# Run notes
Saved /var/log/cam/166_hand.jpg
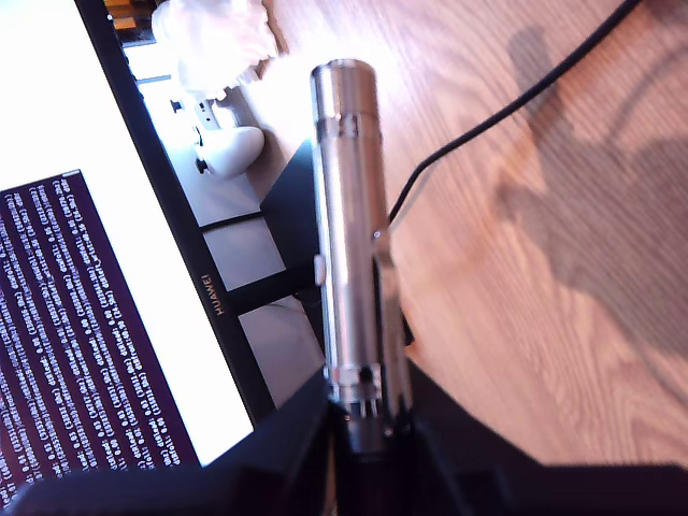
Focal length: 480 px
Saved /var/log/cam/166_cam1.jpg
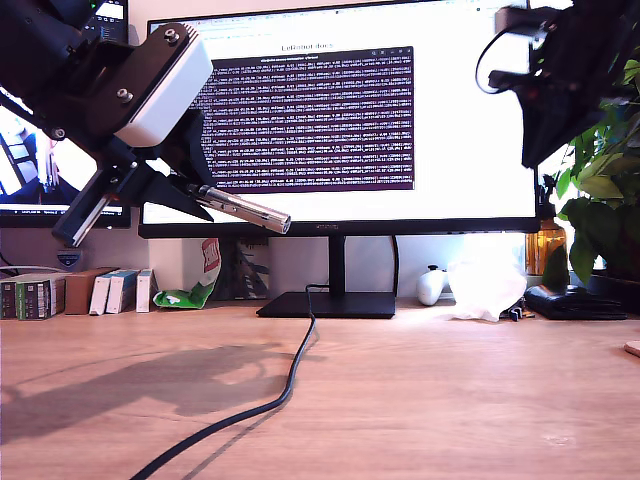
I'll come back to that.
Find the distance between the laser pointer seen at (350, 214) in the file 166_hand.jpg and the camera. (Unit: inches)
4 in
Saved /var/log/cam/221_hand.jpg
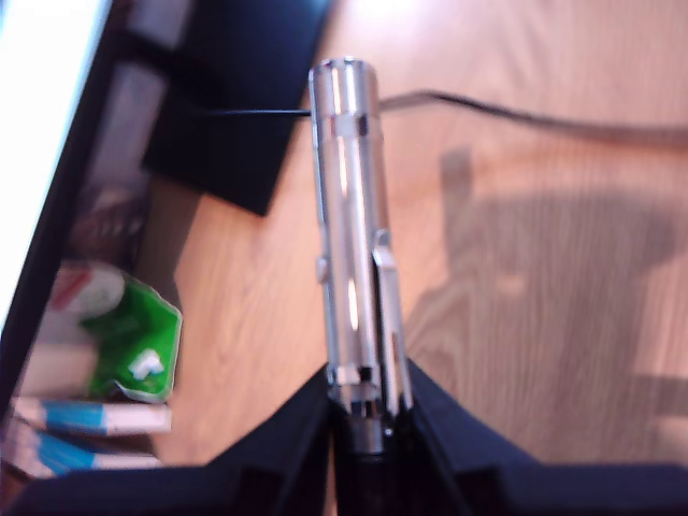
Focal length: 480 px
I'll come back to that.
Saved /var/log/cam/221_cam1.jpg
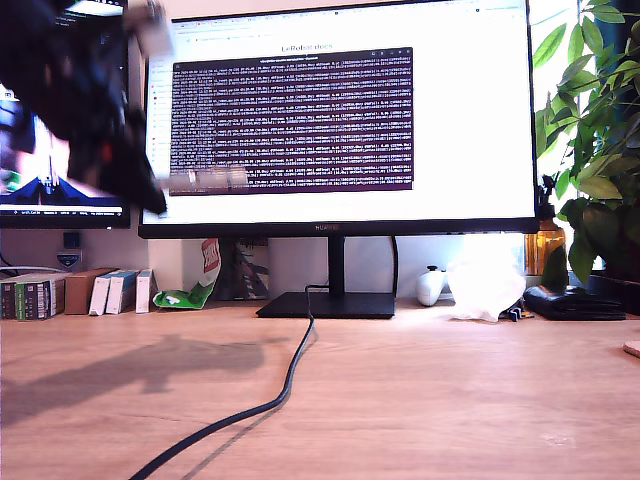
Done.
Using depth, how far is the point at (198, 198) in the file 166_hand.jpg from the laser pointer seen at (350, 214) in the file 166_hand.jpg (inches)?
18 in
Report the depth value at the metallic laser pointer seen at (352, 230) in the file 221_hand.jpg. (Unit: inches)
4 in
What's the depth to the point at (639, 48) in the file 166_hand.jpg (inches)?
7 in
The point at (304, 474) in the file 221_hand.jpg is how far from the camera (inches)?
3 in
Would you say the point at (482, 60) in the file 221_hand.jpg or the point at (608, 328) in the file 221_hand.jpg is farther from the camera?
the point at (482, 60) in the file 221_hand.jpg
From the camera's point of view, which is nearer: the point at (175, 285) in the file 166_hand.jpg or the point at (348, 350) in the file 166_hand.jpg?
the point at (348, 350) in the file 166_hand.jpg
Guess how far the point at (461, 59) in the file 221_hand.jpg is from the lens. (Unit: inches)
11 in
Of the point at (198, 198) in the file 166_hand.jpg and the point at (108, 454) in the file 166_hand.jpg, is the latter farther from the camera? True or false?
false
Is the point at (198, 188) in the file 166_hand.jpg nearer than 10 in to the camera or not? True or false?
false
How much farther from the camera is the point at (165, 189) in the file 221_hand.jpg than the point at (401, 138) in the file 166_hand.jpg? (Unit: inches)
6 in
